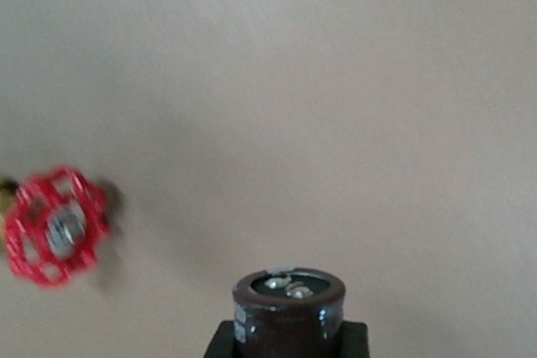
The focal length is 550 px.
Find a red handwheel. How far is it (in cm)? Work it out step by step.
Location: (54, 229)
Endpoints: (35, 282), (76, 170)
Apparent span = √((76 - 35)² + (282 - 170)²) = 119 px
True span ≈ 4.9 cm
Depth = focal length · true span / apparent span = 550 · 4.9 / 119 = 22.6 cm
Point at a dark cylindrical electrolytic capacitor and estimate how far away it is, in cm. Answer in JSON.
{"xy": [287, 308], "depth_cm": 13.7}
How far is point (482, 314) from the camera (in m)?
0.26
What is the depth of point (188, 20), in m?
0.25
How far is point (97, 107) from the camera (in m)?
0.26
